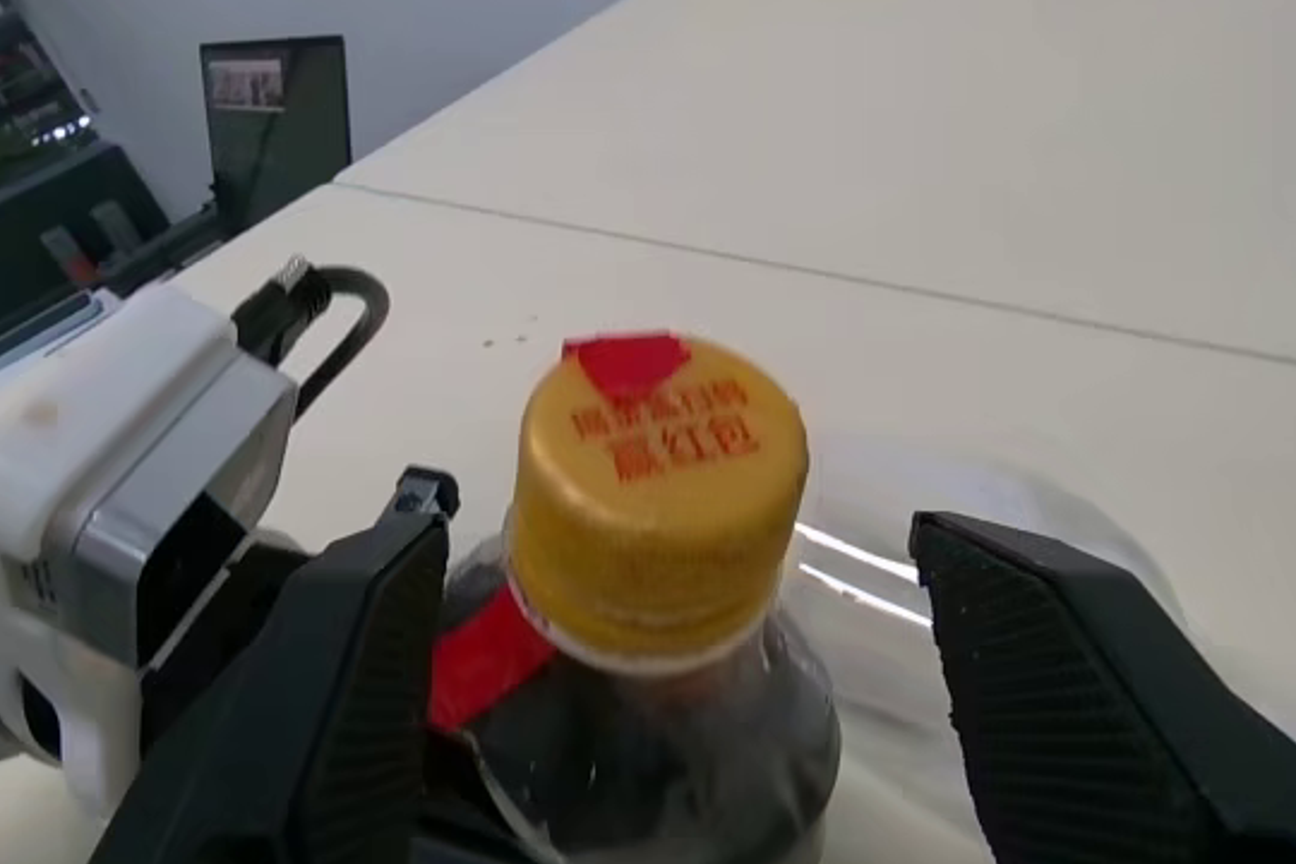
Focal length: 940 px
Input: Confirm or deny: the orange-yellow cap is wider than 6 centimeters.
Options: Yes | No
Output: No
